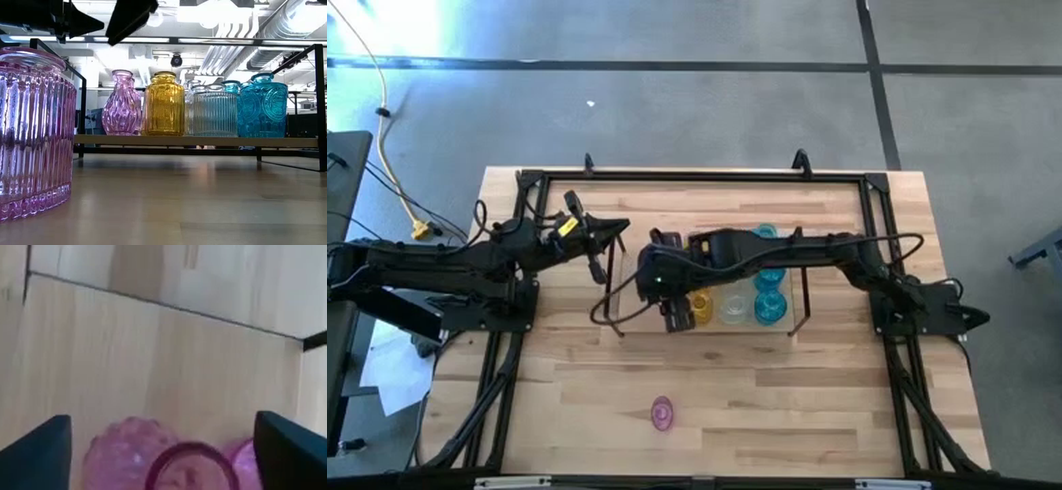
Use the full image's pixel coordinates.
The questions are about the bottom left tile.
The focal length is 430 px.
Input: Report the depth value at pixel (125, 274). I need it in cm.
Output: around 33.2 cm
Input: From this vantage point, how far off is pixel (317, 386) (cm)?
Output: around 37.2 cm
Input: Please give distance of pixel (219, 435) from pixel (243, 365). I need it in cm.
Output: around 5.1 cm
Input: How far away from the viewer does pixel (322, 406) sit (cm)?
Output: around 37.1 cm
Input: Pixel (118, 453) — depth (cm)?
Output: around 26.3 cm
